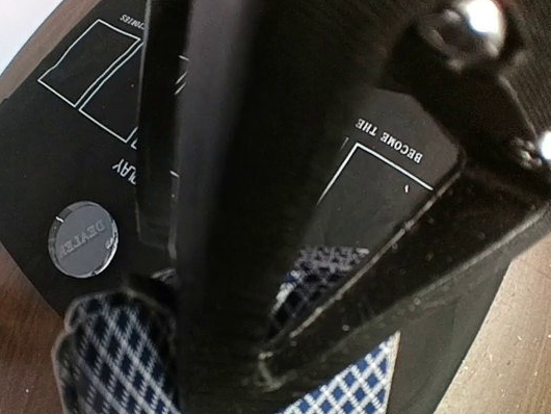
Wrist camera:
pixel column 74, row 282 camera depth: 23.6 cm
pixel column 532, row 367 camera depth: 19.3 cm
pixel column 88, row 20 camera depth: 32.2 cm
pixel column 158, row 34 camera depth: 8.2 cm
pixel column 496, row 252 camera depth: 4.5 cm
